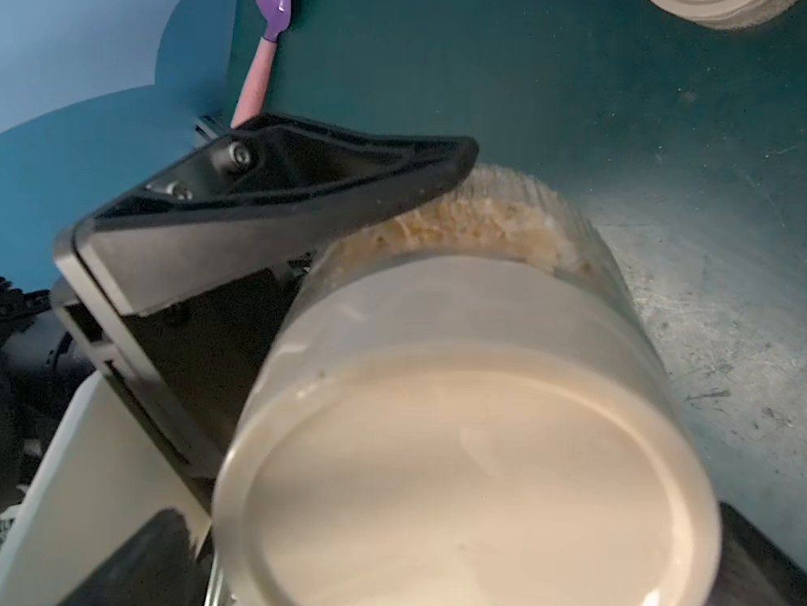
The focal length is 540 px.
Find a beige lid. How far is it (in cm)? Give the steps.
Location: (468, 526)
Edge pixels: (226, 577), (664, 371)
Span in pixels = √((664 − 226)² + (577 − 371)²) = 484 px
True span ≈ 7.7 cm
Depth = focal length × true span ÷ span in pixels = 540 × 7.7 ÷ 484 = 8.6 cm
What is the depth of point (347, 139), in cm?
13.6
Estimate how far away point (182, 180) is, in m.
0.129
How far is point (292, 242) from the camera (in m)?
0.111
